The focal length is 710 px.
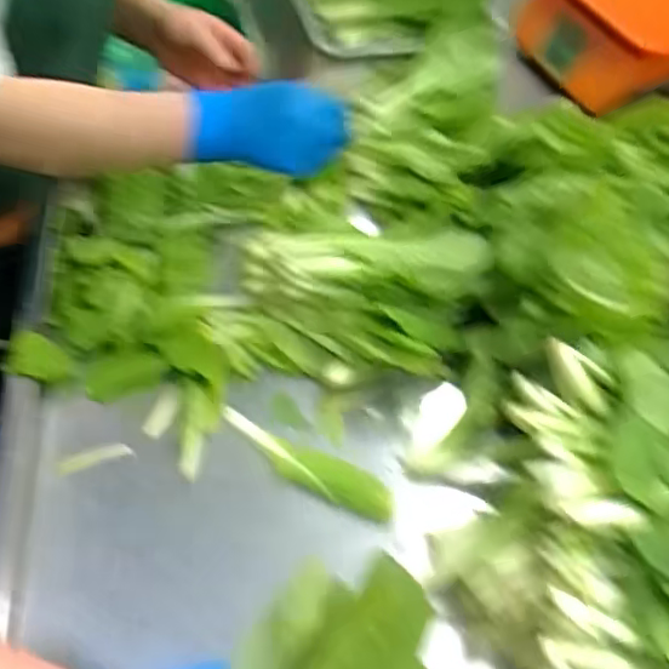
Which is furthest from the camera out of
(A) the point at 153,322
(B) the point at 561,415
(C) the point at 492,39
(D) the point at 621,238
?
(C) the point at 492,39

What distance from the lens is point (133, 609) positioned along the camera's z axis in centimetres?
52.9

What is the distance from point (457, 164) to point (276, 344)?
0.315 metres

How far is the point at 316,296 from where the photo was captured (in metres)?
0.664

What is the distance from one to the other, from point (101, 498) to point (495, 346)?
0.364 m

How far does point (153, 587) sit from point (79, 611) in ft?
0.177

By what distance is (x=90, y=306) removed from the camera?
0.662m

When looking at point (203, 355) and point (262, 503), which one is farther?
point (203, 355)

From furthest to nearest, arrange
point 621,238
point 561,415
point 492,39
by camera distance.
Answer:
1. point 492,39
2. point 621,238
3. point 561,415

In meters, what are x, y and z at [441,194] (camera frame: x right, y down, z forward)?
(0.121, -0.157, 0.806)

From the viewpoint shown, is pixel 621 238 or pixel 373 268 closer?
pixel 621 238

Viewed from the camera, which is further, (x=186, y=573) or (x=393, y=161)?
(x=393, y=161)

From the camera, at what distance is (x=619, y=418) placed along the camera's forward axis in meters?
0.503

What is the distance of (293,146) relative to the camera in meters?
0.634

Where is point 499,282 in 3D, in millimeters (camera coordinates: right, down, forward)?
(152, -47, 656)

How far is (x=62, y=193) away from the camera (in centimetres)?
75.4

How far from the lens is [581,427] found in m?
0.522

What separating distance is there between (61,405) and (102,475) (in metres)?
0.077

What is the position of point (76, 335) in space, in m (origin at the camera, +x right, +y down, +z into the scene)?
(-0.236, 0.001, 0.657)

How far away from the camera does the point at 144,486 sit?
585 millimetres

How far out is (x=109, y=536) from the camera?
0.555 metres

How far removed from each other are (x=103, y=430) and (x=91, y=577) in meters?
0.125

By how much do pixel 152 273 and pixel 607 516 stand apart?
455 millimetres
